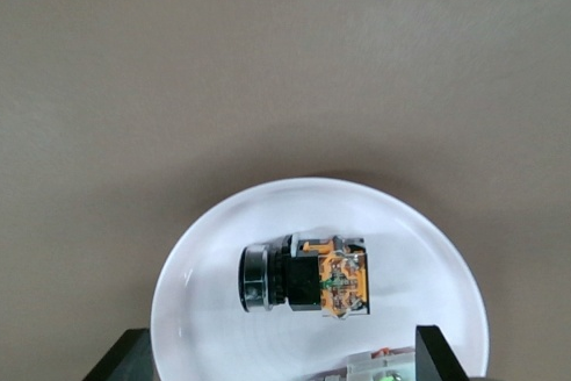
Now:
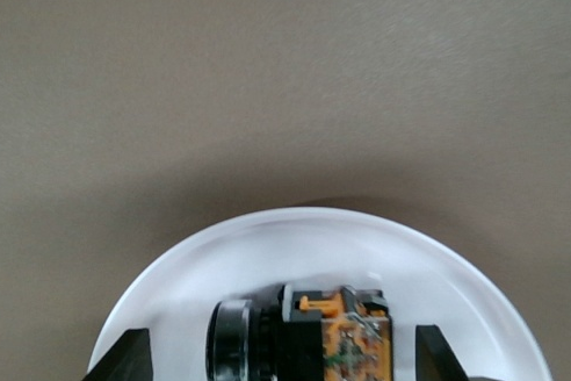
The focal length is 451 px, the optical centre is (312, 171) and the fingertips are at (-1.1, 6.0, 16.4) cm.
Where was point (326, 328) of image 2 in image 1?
[321, 261]
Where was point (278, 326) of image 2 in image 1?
[288, 261]
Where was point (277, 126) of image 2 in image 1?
[285, 119]
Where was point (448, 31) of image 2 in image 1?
[410, 48]
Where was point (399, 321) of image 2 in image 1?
[373, 257]
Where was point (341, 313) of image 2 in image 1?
[332, 251]
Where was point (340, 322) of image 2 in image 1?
[331, 257]
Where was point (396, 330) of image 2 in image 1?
[369, 262]
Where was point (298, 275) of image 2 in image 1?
[303, 228]
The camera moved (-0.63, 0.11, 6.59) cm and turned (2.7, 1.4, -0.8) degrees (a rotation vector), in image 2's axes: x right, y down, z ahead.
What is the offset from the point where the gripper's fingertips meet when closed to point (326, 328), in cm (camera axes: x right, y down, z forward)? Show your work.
Match in image 1: (321, 261)
Lens distortion: small
With the camera's turn undone = (321, 261) rotated by (-2.7, -1.4, 0.8) degrees = (309, 283)
Shift in y = 283 - 328 = -45 px
Pixels from centre = 283 - 171 = 112 px
Depth = (focal length * move down - pixels from centre * move ahead) / shift = (451 * 0.11 - 112 * 6.59) / (-45) = (49.61 - 738.08) / (-45) = -688.47 / (-45) = 15.3 cm
Right of the camera = (x - centre x) * depth / focal length = (326 - 312) * 15.3 / 451 = 0.5 cm
Down from the camera = (y - centre y) * depth / focal length = (328 - 171) * 15.3 / 451 = 5.3 cm
Offset = (right, down, depth) - fingertips = (0.5, 5.3, 15.3) - (-1.1, 6.0, 16.4) = (1.6, -0.7, -1.1) cm
Between the fingers? yes
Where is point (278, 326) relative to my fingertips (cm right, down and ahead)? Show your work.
Match in image 1: (288, 261)
Lens distortion: small
With the camera's turn undone = (288, 261) rotated by (-2.7, -1.4, 0.8) degrees = (275, 283)
Shift in y = 283 - 326 = -43 px
Pixels from centre = 283 - 171 = 112 px
Depth = (focal length * move down - pixels from centre * move ahead) / shift = (451 * 0.11 - 112 * 6.59) / (-43) = (49.61 - 738.08) / (-43) = -688.47 / (-43) = 16.0 cm
Right of the camera = (x - centre x) * depth / focal length = (278 - 312) * 16.0 / 451 = -1.2 cm
Down from the camera = (y - centre y) * depth / focal length = (326 - 171) * 16.0 / 451 = 5.5 cm
Offset = (right, down, depth) - fingertips = (-1.2, 5.5, 16.0) - (-1.1, 6.0, 16.4) = (-0.1, -0.5, -0.4) cm
Between the fingers? yes
